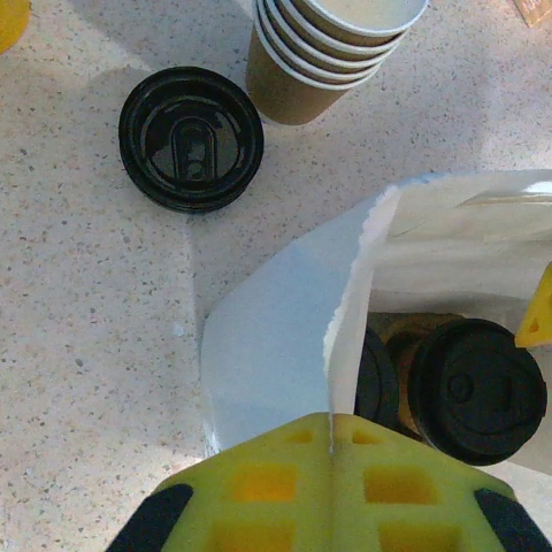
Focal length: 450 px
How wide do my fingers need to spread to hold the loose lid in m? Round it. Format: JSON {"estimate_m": 0.09}
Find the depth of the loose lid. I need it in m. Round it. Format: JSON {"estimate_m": 0.30}
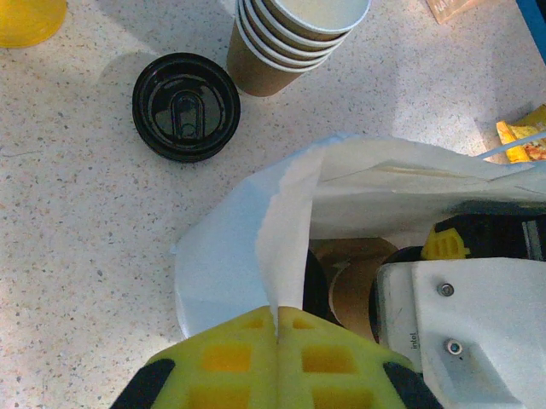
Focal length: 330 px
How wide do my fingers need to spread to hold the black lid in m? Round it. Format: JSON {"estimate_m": 0.09}
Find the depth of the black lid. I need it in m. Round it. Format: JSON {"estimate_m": 0.30}
